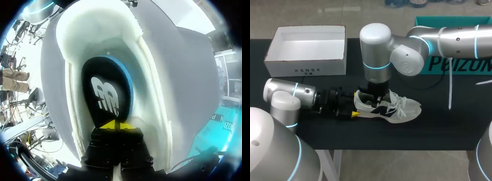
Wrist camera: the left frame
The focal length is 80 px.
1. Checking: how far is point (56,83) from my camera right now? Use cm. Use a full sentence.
The camera is separated from point (56,83) by 13.5 centimeters.
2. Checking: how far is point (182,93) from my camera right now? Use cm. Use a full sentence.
The camera is separated from point (182,93) by 13.8 centimeters.
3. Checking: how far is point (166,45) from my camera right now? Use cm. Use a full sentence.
The camera is separated from point (166,45) by 13.0 centimeters.
